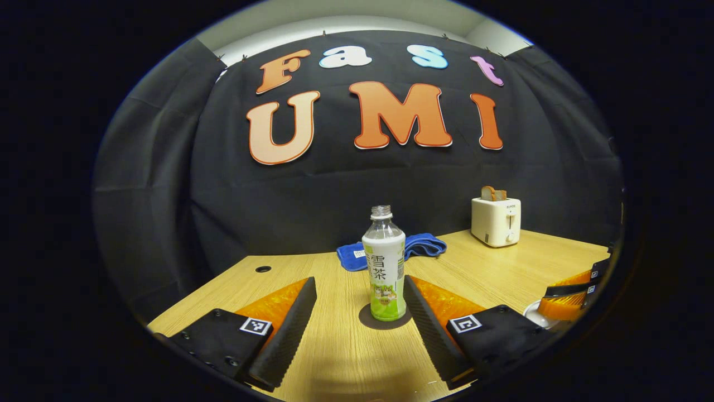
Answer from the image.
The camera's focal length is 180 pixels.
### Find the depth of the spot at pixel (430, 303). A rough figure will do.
The spot at pixel (430, 303) has a depth from the camera of 9 centimeters.

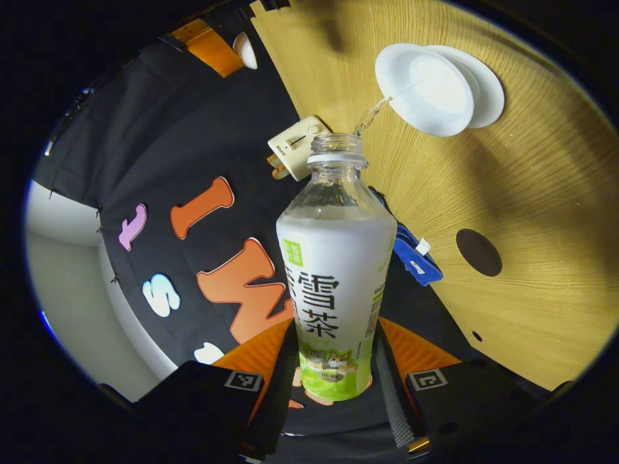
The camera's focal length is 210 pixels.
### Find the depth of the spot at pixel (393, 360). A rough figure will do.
The spot at pixel (393, 360) has a depth from the camera of 8 centimeters.

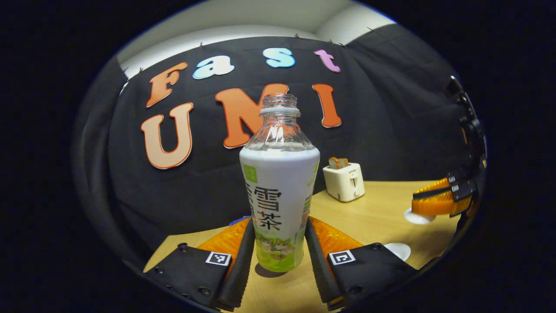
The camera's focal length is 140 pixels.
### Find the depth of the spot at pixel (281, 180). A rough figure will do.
The spot at pixel (281, 180) has a depth from the camera of 8 centimeters.

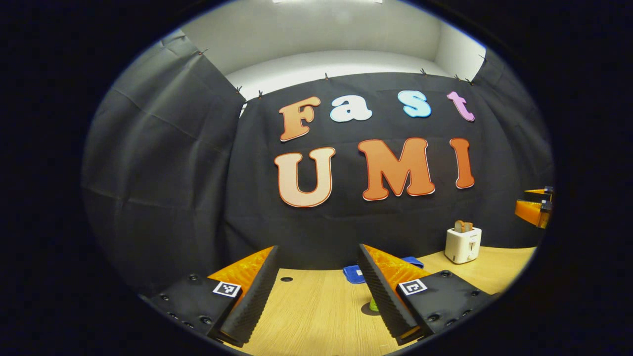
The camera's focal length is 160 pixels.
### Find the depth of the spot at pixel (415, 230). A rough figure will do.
The spot at pixel (415, 230) has a depth from the camera of 59 centimeters.

